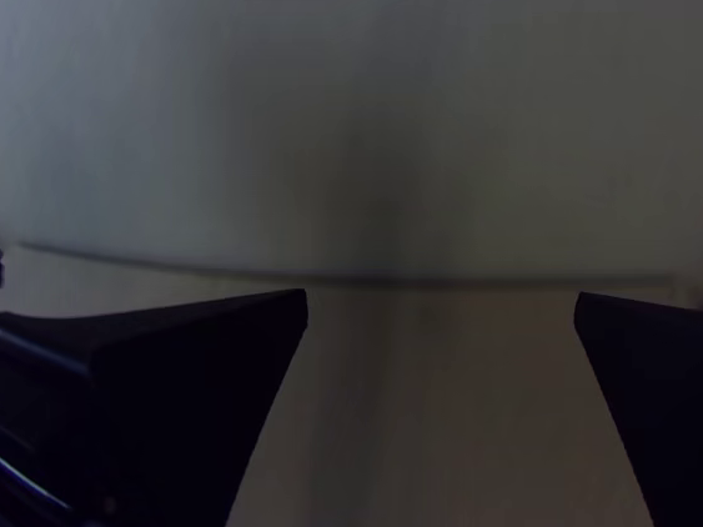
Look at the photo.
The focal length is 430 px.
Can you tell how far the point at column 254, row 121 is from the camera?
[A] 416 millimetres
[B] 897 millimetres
A
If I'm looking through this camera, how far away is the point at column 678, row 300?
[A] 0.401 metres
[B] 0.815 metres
A
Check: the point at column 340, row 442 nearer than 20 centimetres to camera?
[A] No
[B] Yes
A
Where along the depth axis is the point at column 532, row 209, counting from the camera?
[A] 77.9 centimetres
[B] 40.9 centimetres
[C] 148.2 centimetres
B
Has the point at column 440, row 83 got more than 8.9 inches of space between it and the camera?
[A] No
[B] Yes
B
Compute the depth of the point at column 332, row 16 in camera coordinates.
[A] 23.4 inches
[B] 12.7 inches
B
